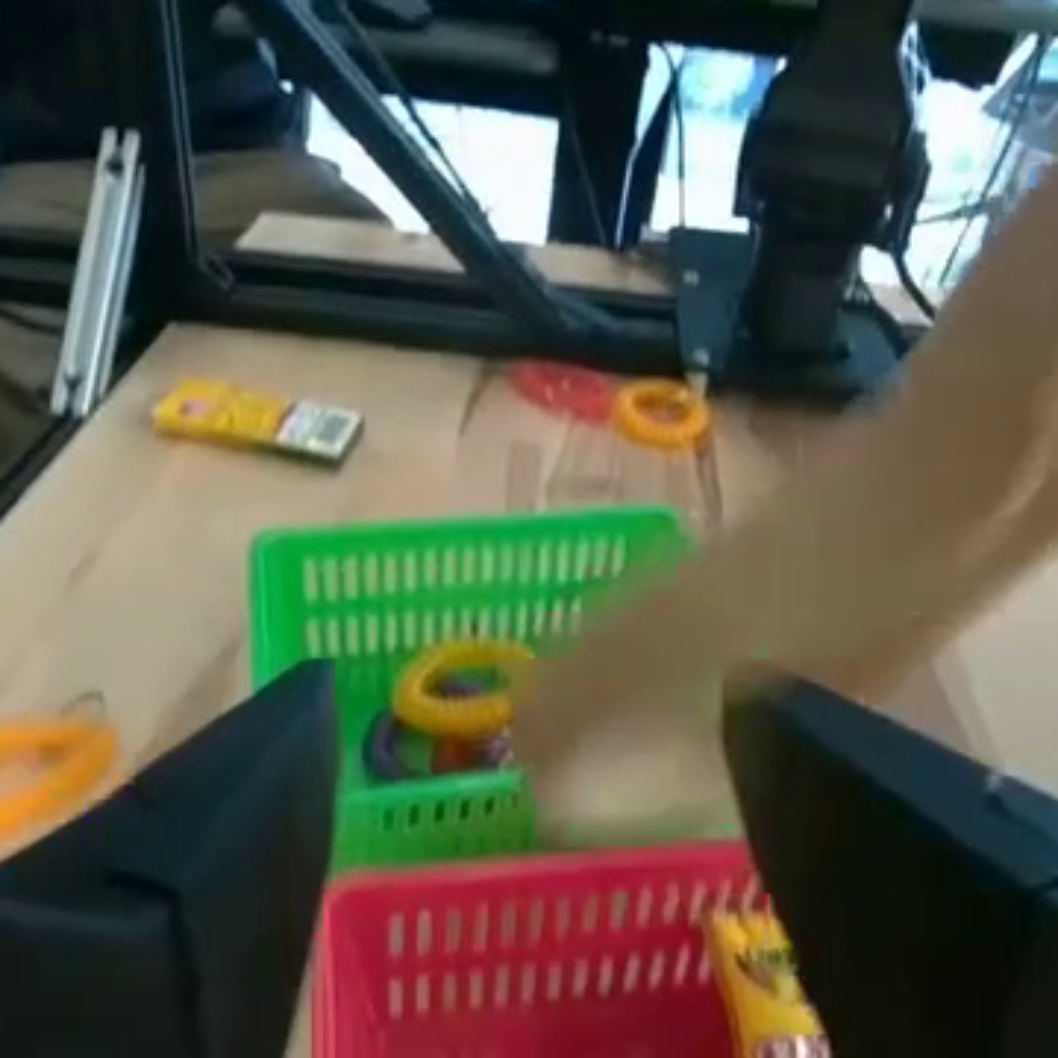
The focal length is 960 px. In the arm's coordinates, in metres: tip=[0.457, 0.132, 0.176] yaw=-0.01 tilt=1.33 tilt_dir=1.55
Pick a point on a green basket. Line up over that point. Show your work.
Green basket: pixel (456, 574)
Going straight down, the gripper lands: below the image
Error right in the image ~ -0.009 m
Error up in the image ~ 0.194 m
Image right, in the arm's axes = (cos(yaw), sin(yaw)) = (cos(-0.01), sin(-0.01)) = (1.000, -0.010)
Image up, in the arm's axes = (-sin(yaw), cos(yaw)) = (0.010, 1.000)
Move = error right * image right + error up * image up = -0.009 * (1.000, -0.010) + 0.194 * (0.010, 1.000) = (-0.007, 0.194) m
Goal = tip + move = (0.457, 0.132) + (-0.007, 0.194) = (0.450, 0.326) m
Length of the move = sqrt((-0.007)**2 + 0.194**2) = 0.194 m
Lined up before the move (within 0.02 m)? 0.194 >= 0.02, so no
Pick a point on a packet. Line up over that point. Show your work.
Packet: pixel (260, 421)
Going straight down, the gripper lands: below the image
Error right in the image ~ -0.104 m
Error up in the image ~ 0.329 m
Image right, in the arm's axes = (cos(yaw), sin(yaw)) = (cos(-0.01), sin(-0.01)) = (1.000, -0.010)
Image up, in the arm's axes = (-sin(yaw), cos(yaw)) = (0.010, 1.000)
Move = error right * image right + error up * image up = -0.104 * (1.000, -0.010) + 0.329 * (0.010, 1.000) = (-0.101, 0.330) m
Goal = tip + move = (0.457, 0.132) + (-0.101, 0.330) = (0.356, 0.462) m
Length of the move = sqrt((-0.101)**2 + 0.330**2) = 0.345 m
Lined up before the move (within 0.02 m)? 0.345 >= 0.02, so no
